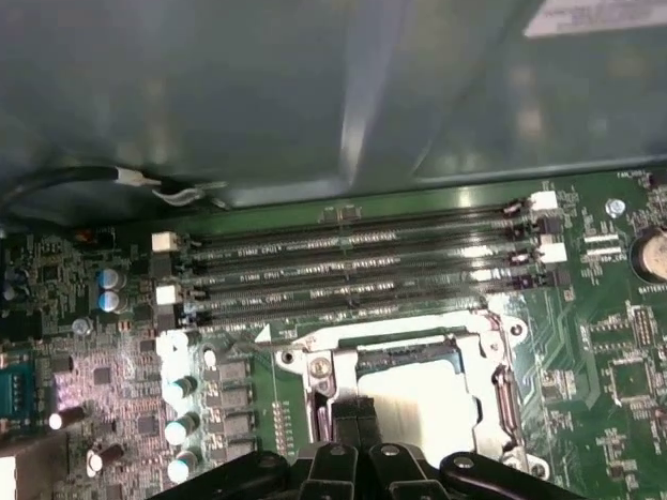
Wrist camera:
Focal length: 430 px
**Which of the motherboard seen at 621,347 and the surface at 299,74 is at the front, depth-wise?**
It's the surface at 299,74.

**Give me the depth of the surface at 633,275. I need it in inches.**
Roughly 7.1 in.

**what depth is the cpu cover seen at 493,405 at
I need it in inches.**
Maybe 6.5 in.

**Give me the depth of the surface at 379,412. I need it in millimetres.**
Its depth is about 162 mm.

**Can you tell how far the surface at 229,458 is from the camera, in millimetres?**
I'd estimate 158 mm.

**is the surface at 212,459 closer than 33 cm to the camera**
Yes

